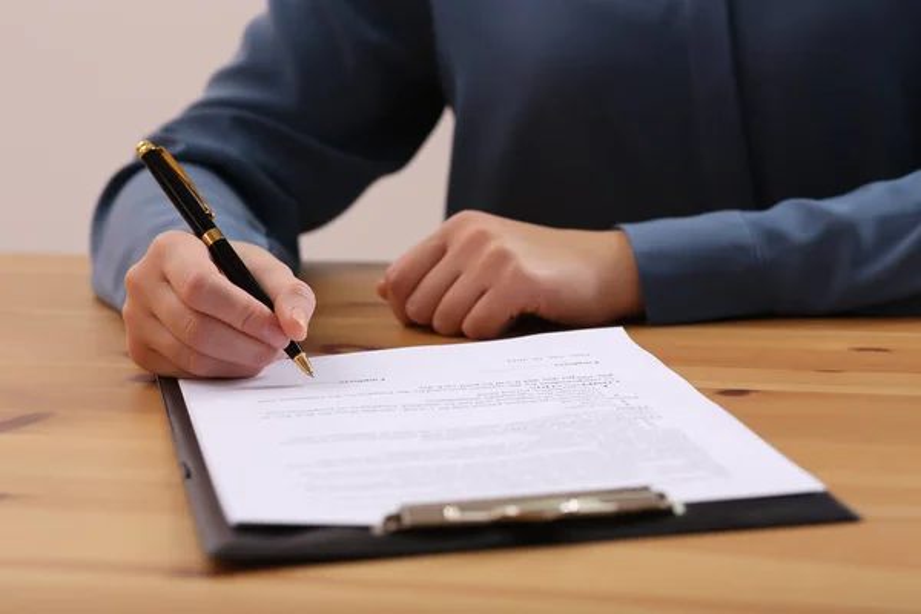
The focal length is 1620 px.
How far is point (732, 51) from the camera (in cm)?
94.6
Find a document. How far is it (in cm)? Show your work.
Pixel: (470, 429)
Edge pixels: (198, 433), (815, 479)
Span in pixels = √((815 - 198)² + (479 - 433)²) = 619 px
True span ≈ 22.3 cm
Depth = focal length × true span / span in pixels = 1620 × 22.3 / 619 = 58.4 cm
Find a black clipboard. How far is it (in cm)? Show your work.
Pixel: (459, 538)
Edge pixels: (189, 507), (858, 519)
Span in pixels = √((858 - 189)² + (519 - 507)²) = 669 px
True span ≈ 21.3 cm
Depth = focal length × true span / span in pixels = 1620 × 21.3 / 669 = 51.6 cm
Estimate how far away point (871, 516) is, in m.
0.534
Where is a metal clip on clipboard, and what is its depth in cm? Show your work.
Pixel: (527, 510)
Edge pixels: (373, 528), (680, 504)
Span in pixels = √((680 - 373)² + (528 - 504)²) = 308 px
True span ≈ 9.8 cm
Depth = focal length × true span / span in pixels = 1620 × 9.8 / 308 = 51.5 cm
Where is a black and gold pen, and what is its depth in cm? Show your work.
Pixel: (207, 231)
Edge pixels: (143, 141), (312, 375)
Span in pixels = √((312 - 143)² + (375 - 141)²) = 289 px
True span ≈ 12.4 cm
Depth = focal length × true span / span in pixels = 1620 × 12.4 / 289 = 69.5 cm
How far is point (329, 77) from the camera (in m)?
1.022
